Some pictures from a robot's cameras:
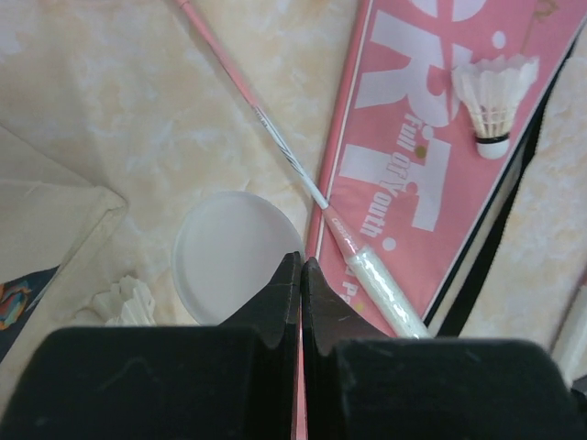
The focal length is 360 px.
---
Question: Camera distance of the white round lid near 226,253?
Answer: 153 mm

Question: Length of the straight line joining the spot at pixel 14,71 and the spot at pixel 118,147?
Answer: 82 mm

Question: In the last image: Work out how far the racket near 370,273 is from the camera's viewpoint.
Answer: 298 mm

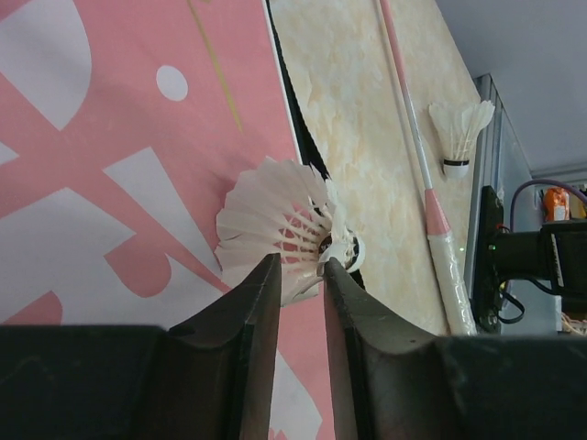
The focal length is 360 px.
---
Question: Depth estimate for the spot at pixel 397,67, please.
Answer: 335 mm

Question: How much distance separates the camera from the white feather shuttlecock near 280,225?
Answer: 158 mm

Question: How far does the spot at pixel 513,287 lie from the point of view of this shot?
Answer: 566 mm

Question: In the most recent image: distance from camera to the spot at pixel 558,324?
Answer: 797 mm

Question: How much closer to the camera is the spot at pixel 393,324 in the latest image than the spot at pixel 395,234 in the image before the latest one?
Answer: 239 mm

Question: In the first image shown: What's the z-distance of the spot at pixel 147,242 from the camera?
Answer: 278 mm

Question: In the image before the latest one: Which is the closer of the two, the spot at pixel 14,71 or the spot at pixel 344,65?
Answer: The spot at pixel 14,71

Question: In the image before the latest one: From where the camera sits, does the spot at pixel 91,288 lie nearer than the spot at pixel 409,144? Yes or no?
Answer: Yes

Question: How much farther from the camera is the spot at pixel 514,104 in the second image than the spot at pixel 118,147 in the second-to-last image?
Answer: 361 mm

